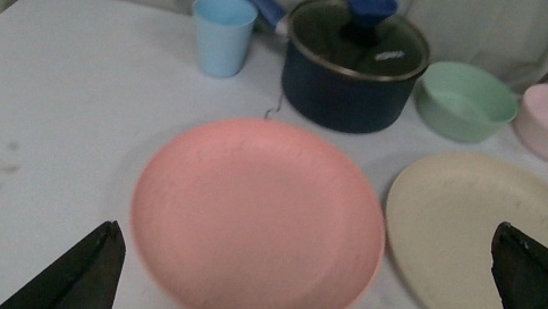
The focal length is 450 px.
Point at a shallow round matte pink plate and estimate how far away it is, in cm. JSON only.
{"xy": [259, 220], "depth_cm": 42.7}
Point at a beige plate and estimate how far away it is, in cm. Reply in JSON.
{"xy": [447, 202], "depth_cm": 47.0}
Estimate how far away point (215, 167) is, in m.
0.461
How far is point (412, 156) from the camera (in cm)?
52.4
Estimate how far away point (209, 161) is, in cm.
46.2
